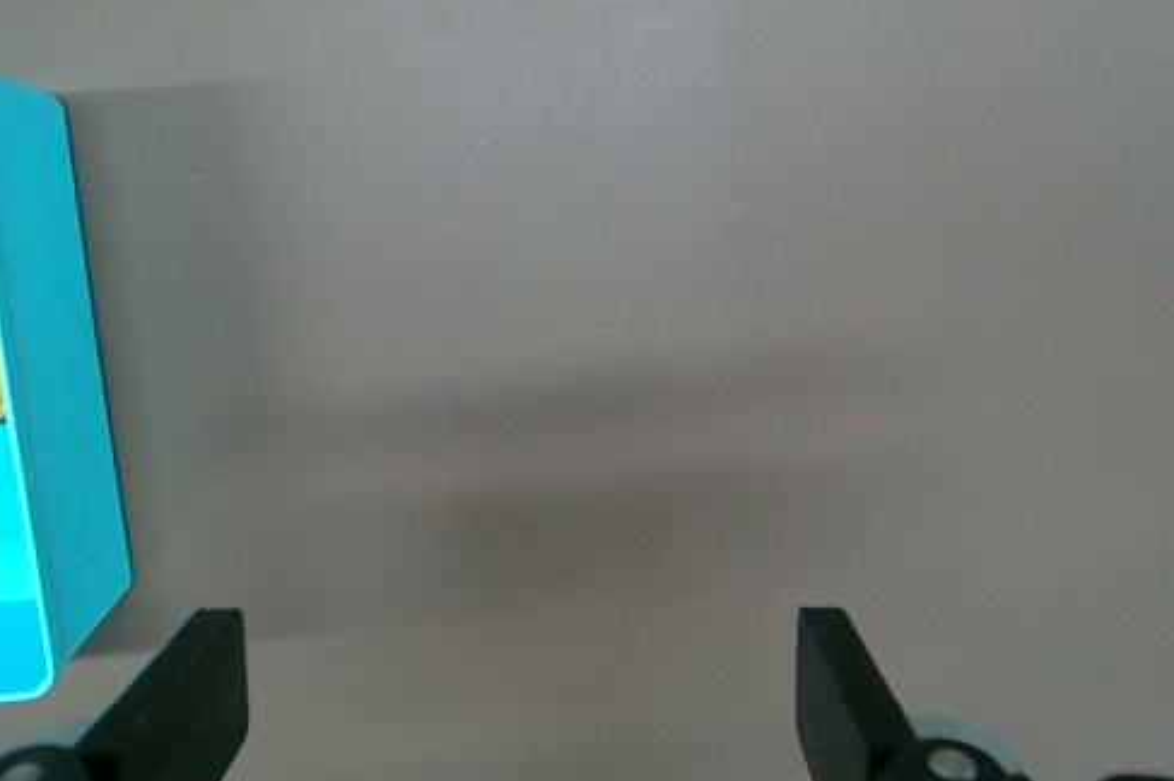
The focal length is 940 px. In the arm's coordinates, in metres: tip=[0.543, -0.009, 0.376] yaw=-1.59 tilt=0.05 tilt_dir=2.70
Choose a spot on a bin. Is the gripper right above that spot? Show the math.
Bin: pixel (66, 406)
Where the gripper would land: (578, 292)
Error right in the image ≈ -0.277 m
Error up in the image ≈ -0.048 m
Image right, in the arm's axes = (cos(yaw), sin(yaw)) = (cos(-1.59), sin(-1.59)) = (-0.019, -1.000)
Image up, in the arm's axes = (-sin(yaw), cos(yaw)) = (1.000, -0.019)
Move = error right × image right + error up × image up = -0.277 × (-0.019, -1.000) + (-0.048) × (1.000, -0.019) = (-0.043, 0.278) m
New position = tip + move = (0.543, -0.009) + (-0.043, 0.278) = (0.500, 0.269) m
Distance to move = √((-0.043)² + 0.278²) = 0.281 m
Lined up (within 0.02 m)? 0.281 ≥ 0.02, so no
